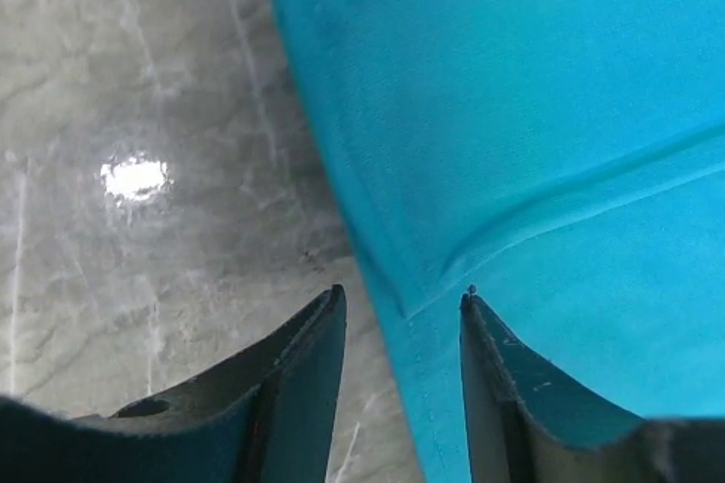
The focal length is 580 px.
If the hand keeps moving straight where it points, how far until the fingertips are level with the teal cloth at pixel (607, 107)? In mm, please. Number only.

62

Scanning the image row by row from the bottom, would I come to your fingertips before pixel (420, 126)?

yes

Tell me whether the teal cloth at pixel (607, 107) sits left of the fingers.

no

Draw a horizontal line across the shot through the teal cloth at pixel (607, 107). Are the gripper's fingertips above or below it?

below

